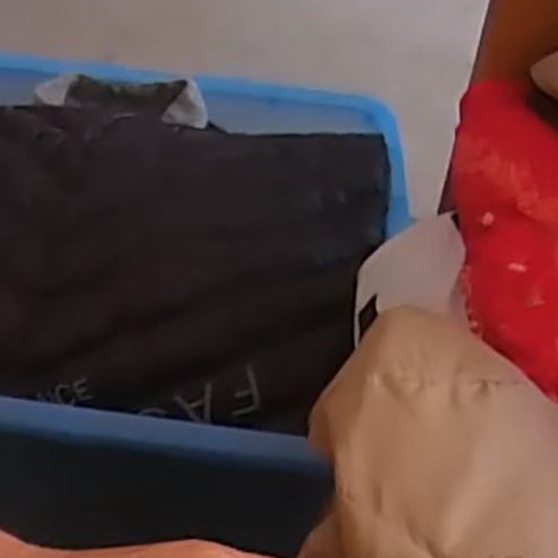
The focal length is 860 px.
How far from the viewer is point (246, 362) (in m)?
0.717

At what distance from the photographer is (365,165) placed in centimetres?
84.8

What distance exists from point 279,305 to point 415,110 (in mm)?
1003

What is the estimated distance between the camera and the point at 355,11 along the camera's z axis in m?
1.711

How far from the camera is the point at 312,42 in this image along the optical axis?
5.595ft

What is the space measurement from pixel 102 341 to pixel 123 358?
0.023 m

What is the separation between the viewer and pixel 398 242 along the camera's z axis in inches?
26.06

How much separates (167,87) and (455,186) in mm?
441

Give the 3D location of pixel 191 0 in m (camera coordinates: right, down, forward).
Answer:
(-0.189, -0.600, 1.797)

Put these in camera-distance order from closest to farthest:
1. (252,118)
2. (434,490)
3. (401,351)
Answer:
1. (434,490)
2. (401,351)
3. (252,118)

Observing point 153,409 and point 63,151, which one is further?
point 63,151

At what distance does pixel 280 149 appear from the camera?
84.5 cm

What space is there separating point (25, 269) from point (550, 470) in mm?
497

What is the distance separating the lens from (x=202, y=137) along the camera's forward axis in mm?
849

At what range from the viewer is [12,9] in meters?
1.775

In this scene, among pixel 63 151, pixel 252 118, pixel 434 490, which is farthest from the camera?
pixel 252 118

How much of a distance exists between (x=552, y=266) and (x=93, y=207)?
412mm

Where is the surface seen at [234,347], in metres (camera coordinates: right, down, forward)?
(-0.037, 0.055, 0.719)

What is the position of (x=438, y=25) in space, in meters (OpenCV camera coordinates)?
(0.309, -0.491, 1.632)

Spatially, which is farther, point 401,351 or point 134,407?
point 134,407

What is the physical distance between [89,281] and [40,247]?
0.177ft

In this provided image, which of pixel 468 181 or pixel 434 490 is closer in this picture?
pixel 434 490

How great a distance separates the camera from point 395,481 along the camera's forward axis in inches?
13.17
